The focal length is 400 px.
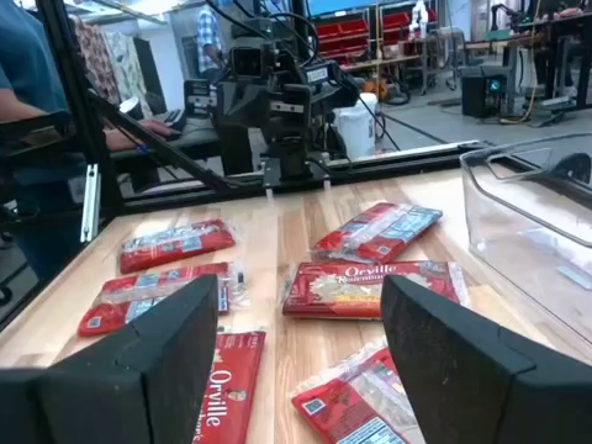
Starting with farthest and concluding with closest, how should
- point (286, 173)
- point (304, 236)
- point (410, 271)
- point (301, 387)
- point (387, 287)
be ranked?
point (286, 173)
point (304, 236)
point (410, 271)
point (301, 387)
point (387, 287)

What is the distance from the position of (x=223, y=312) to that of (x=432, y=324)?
0.322 m

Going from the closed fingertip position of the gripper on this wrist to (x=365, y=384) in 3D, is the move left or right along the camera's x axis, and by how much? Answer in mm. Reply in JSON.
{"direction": "right", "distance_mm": 48}

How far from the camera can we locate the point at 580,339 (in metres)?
0.309

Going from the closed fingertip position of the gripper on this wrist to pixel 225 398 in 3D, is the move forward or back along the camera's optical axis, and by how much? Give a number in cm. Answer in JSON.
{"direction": "forward", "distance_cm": 16.1}

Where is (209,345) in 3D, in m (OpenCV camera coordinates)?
(-0.021, 0.029, 0.093)

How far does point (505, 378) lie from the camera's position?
6.2 cm

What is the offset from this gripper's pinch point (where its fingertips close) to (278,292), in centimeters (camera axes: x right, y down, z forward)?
(-2.0, 5.3, 29.7)

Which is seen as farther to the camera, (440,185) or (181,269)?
(440,185)

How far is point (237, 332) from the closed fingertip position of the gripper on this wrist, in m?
0.260

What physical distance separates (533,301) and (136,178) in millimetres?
707

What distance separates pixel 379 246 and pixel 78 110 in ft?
1.705

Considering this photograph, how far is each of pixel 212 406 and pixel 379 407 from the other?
11.0 centimetres

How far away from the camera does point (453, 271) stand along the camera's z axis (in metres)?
0.407

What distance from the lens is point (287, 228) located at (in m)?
0.548

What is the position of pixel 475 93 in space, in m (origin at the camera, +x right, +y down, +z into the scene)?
(1.696, -1.225, 3.938)

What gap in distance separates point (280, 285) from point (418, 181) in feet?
1.139

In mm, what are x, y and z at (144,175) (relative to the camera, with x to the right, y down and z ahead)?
(-312, -95, 800)

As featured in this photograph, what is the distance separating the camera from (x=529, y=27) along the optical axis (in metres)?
3.687

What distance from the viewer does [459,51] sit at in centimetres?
438.8

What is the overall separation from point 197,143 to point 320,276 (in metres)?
0.648

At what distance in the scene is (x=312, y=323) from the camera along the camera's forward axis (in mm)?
355

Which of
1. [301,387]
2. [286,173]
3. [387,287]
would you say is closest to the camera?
[387,287]

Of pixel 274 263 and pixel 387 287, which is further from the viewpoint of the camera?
pixel 274 263

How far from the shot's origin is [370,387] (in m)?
0.282

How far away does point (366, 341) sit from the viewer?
32.8 cm

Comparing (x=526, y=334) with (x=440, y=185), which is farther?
(x=440, y=185)
